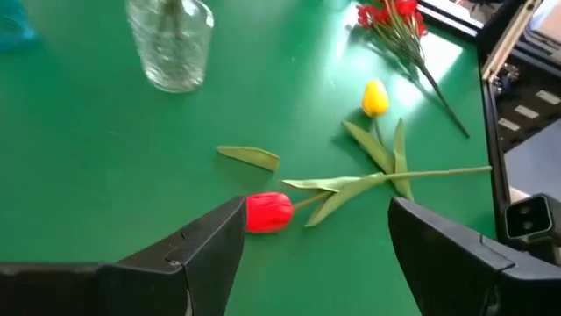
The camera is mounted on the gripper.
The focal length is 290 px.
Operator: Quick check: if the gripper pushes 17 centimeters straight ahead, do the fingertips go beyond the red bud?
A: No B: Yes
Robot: B
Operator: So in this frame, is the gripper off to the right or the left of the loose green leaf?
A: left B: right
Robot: B
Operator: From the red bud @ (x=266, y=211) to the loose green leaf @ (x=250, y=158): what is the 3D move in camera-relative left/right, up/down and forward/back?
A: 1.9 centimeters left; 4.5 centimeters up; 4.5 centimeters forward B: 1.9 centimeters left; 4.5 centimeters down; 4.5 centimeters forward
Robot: A
